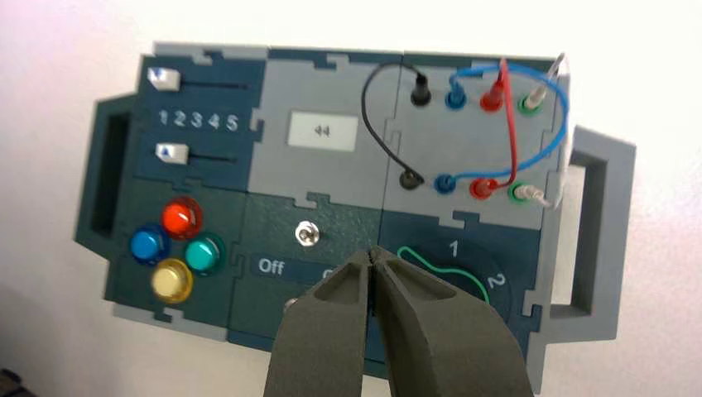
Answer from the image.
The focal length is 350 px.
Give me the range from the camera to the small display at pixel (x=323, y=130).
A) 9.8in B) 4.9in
A
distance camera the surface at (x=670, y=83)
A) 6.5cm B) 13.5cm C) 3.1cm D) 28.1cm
D
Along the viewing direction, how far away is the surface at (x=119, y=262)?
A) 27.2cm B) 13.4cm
A
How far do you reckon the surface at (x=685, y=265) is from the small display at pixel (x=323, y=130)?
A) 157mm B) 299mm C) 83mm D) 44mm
B
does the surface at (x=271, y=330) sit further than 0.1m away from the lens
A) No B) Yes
B
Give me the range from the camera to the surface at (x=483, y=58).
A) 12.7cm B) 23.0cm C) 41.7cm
B
